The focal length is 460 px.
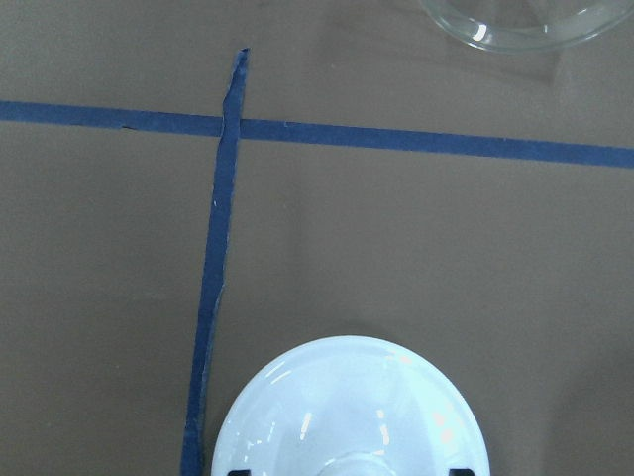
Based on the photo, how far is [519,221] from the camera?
209mm

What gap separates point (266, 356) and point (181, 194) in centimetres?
8.2

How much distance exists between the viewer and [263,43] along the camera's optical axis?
22.2 cm

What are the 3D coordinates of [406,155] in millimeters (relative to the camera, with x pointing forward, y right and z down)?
(214, 42, -39)

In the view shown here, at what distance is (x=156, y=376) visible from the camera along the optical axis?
0.20m

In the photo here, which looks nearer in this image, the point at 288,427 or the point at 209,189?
the point at 288,427

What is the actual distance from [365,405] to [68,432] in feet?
0.41

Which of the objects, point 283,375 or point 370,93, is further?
point 370,93

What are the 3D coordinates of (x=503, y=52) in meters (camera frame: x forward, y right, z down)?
(0.223, 0.091, -0.091)

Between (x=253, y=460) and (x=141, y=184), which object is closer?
(x=253, y=460)

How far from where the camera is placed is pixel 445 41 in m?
0.22

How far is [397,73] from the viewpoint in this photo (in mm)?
221

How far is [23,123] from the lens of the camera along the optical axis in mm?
215

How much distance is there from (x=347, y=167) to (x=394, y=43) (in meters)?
0.07

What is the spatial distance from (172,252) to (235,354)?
0.05 meters

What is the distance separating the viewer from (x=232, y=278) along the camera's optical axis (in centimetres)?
20.4

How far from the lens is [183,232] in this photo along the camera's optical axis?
0.679 feet

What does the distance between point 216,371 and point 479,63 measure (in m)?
0.19

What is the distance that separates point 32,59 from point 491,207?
229 mm

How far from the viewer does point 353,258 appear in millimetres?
206

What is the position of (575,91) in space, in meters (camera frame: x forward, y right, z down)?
(0.220, 0.124, -0.071)
